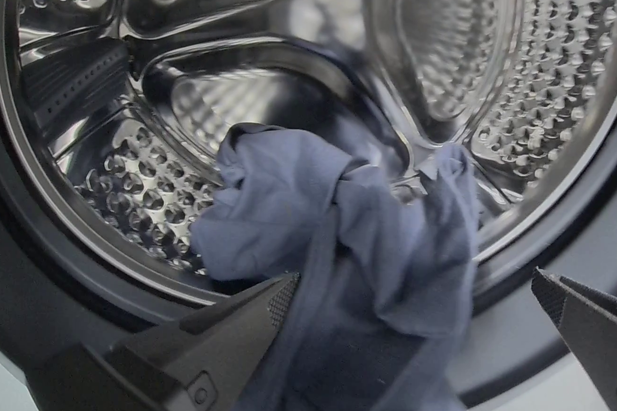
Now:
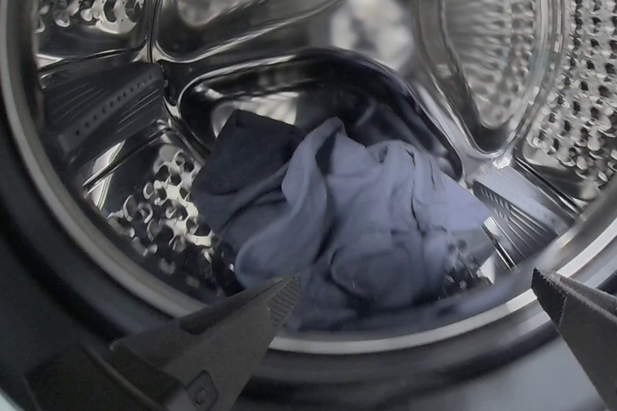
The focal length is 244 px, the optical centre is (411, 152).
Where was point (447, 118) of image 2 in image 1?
[398, 108]
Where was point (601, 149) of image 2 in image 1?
[540, 149]
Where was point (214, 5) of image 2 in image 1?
out of view
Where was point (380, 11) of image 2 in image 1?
out of view
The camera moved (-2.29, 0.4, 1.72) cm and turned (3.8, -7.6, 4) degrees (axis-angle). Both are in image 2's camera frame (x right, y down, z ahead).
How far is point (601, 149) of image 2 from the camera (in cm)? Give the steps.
Same point in image 1: (540, 149)
Lens distortion: too large to triangulate
Depth by eye ≈ 22.7 cm
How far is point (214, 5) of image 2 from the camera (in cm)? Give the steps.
Same point in image 1: out of view, so can't triangulate
Depth by eye ≈ 18.5 cm
